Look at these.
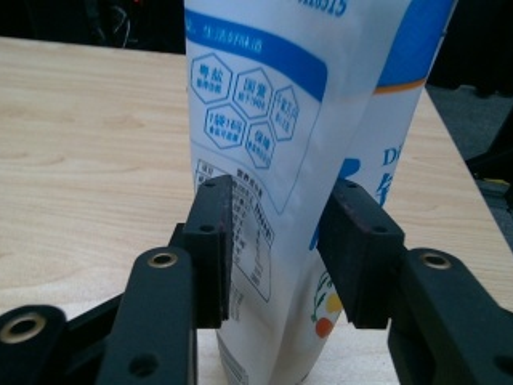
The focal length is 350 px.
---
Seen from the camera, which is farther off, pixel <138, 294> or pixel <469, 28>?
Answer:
pixel <469, 28>
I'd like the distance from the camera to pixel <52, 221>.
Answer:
23.2 centimetres
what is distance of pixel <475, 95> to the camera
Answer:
182.3 centimetres
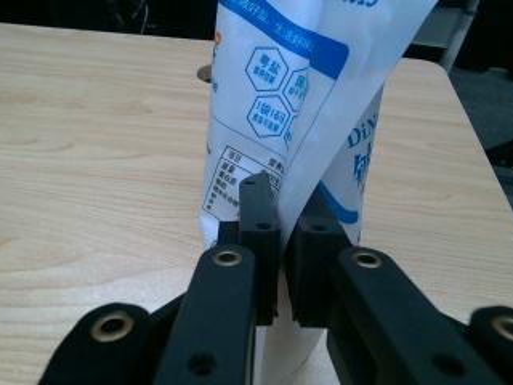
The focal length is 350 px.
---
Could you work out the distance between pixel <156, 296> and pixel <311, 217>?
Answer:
13.7 centimetres
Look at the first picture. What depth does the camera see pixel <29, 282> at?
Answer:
19.7 centimetres
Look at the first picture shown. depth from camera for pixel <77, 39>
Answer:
139.6 centimetres
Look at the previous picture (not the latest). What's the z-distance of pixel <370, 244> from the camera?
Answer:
7.3 centimetres
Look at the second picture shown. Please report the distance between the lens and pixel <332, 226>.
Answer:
8.0 centimetres
